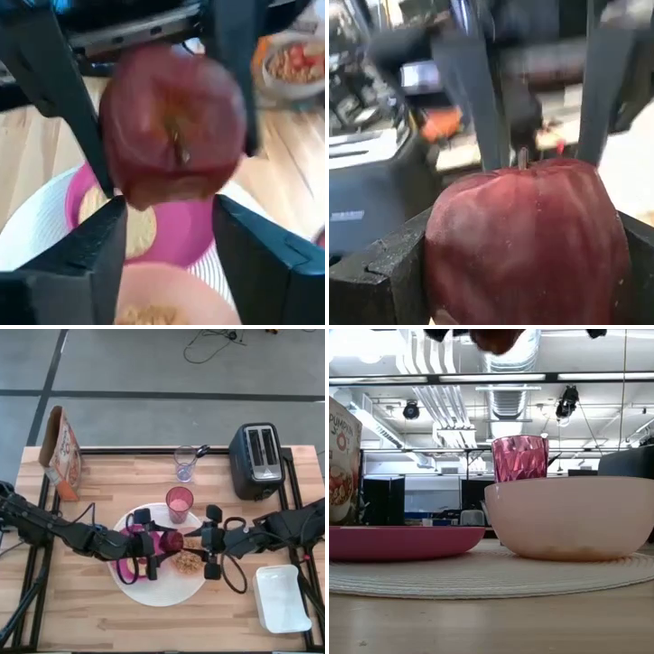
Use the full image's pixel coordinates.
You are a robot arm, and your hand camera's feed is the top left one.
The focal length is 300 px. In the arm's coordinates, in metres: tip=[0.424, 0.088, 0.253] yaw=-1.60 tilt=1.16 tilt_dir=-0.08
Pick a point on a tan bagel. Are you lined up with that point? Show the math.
Tan bagel: at (138, 229)
Going straight down, the gripper lands at: (177, 214)
Error right in the picture ≈ 0.000 m
Error up in the picture ≈ 0.134 m (measured parallel to the ground, though from here the point appears below the landing spot)
Picture right, in the arm's axes = (cos(yaw), sin(yaw)) = (cos(-1.60), sin(-1.60)) = (-0.029, -1.000)
Picture up, in the arm's axes = (-sin(yaw), cos(yaw)) = (1.000, -0.029)
Move = error right · picture right + error up · picture up = 0.000 · (-0.029, -1.000) + 0.134 · (1.000, -0.029) = (0.134, -0.004) m
New position = tip + move = (0.424, 0.088) + (0.134, -0.004) = (0.558, 0.084) m
Length of the move = √(0.134² + (-0.004)²) = 0.134 m
Lined up (within 0.02 m)? 0.134 ≥ 0.02, so no
